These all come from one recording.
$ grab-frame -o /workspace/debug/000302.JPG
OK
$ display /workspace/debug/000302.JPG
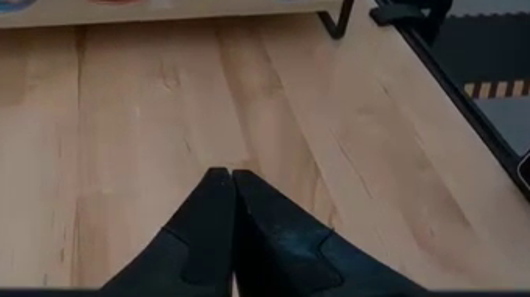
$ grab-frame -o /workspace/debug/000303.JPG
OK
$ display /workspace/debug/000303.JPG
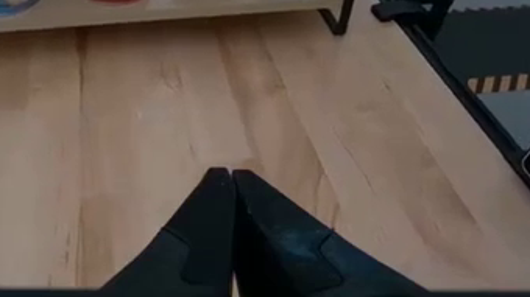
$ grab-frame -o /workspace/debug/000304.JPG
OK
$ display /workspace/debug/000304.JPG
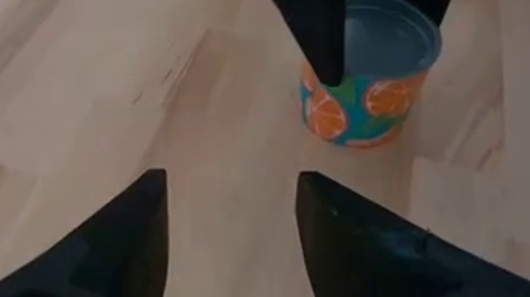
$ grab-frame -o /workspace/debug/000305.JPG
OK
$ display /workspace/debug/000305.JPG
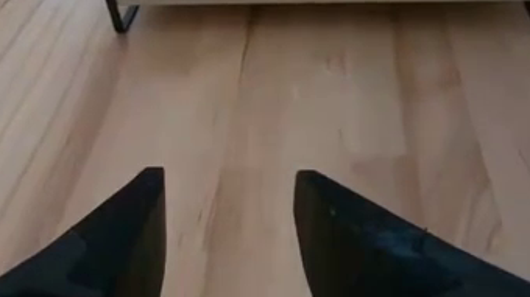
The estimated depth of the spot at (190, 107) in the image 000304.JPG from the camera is 12 inches.
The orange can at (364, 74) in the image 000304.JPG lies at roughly 10 inches from the camera.
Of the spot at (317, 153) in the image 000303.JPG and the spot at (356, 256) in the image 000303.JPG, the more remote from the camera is the spot at (317, 153) in the image 000303.JPG.
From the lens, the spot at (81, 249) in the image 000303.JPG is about 13 inches away.
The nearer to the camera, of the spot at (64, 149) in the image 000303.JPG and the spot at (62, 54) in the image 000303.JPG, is the spot at (64, 149) in the image 000303.JPG.
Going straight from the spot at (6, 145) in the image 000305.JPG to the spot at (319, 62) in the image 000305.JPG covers 11 inches.
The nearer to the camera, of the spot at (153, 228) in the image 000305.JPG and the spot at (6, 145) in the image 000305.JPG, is the spot at (153, 228) in the image 000305.JPG.
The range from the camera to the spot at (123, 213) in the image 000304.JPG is 3 inches.
